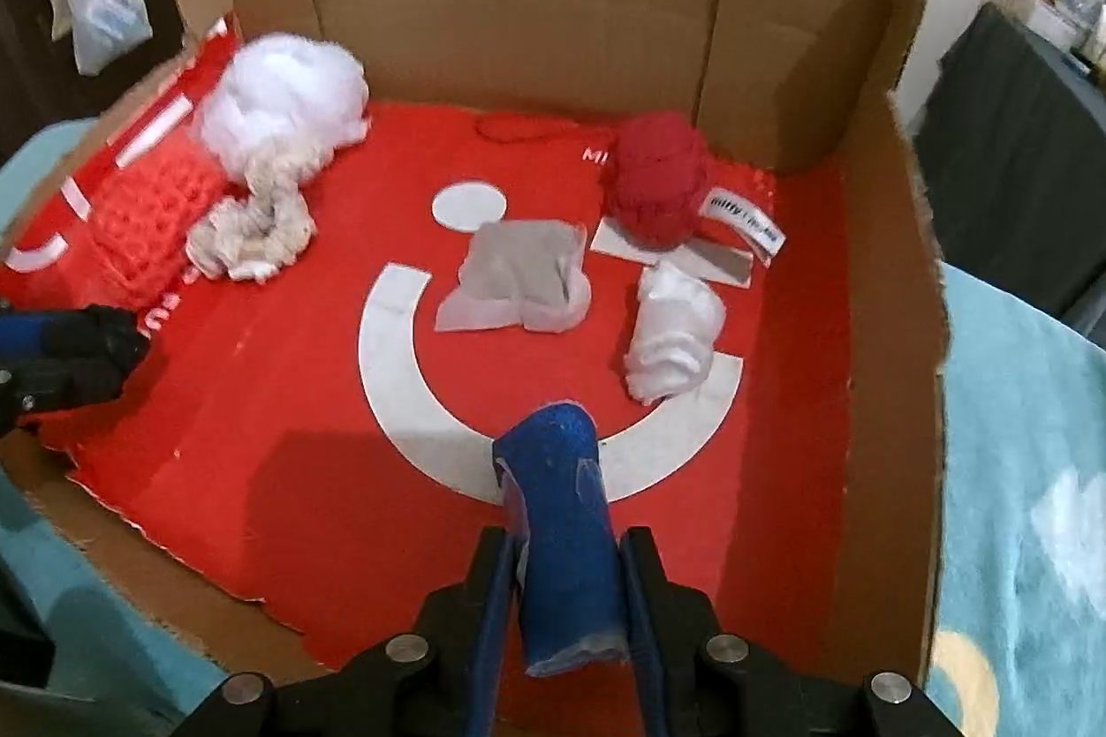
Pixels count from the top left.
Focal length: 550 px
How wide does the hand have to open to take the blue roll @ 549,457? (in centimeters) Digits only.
2.0
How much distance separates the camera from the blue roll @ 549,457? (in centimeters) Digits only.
12.9
